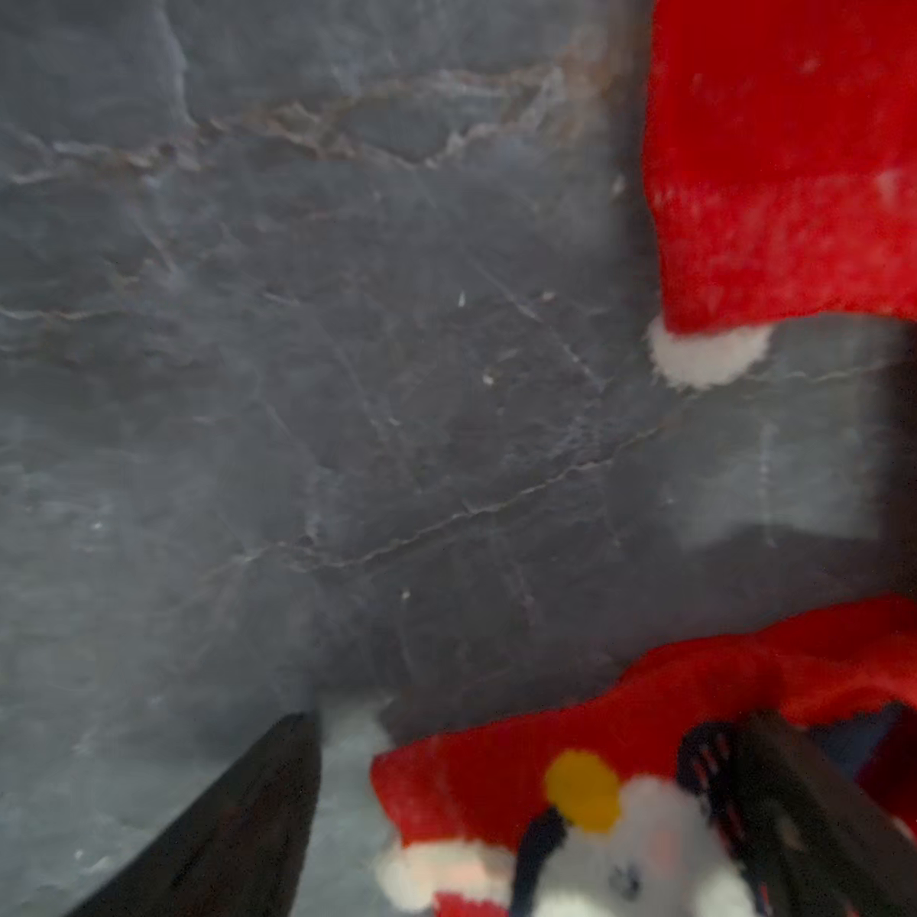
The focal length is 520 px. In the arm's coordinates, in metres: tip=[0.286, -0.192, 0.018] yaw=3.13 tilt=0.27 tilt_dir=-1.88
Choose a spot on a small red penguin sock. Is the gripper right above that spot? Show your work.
Small red penguin sock: pixel (578, 795)
Going straight down, the gripper lands at: (517, 743)
Offset right in the picture ≈ 0.009 m
Offset up in the picture ≈ 0.000 m
Picture right, in the arm's axes = (cos(yaw), sin(yaw)) = (cos(3.13), sin(3.13)) = (-1.000, 0.012)
Picture up, in the arm's axes = (-sin(yaw), cos(yaw)) = (-0.012, -1.000)
Move = offset right × picture right + offset up × picture up = 0.009 × (-1.000, 0.012) + 0.000 × (-0.012, -1.000) = (-0.009, 0.000) m
Goal = tip + move = (0.286, -0.192) + (-0.009, 0.000) = (0.277, -0.192) m
Distance to move = √((-0.009)² + 0.000²) = 0.009 m
Lined up (within 0.02 m)? 0.009 < 0.02, so yes
